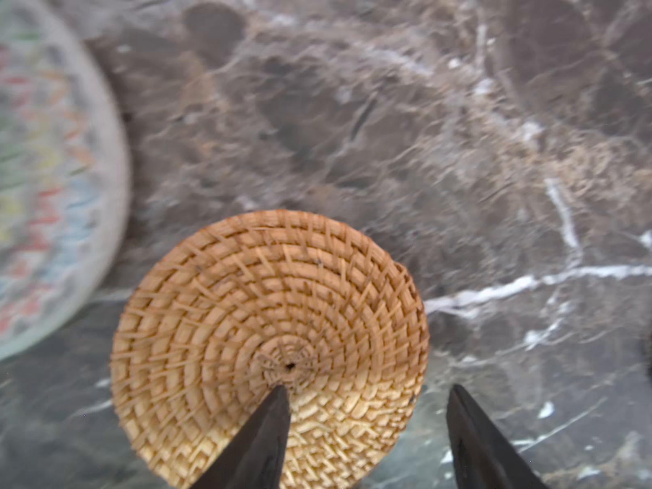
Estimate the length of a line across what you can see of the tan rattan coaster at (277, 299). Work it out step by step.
True size ≈ 10.2 cm
Edge pixels: (113, 349), (428, 349)
Size in pixels = 428 − 113 = 315 px
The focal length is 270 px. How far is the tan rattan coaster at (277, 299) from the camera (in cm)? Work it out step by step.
Depth = focal length × true size / size in pixels = 270 × 10.2 / 315 = 8.7 cm
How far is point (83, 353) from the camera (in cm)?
8.7
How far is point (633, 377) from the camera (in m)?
0.142
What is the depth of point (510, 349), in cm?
12.2
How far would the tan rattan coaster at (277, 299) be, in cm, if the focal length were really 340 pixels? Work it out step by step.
Depth = focal length × true size / size in pixels = 340 × 10.2 / 315 = 11.0 cm
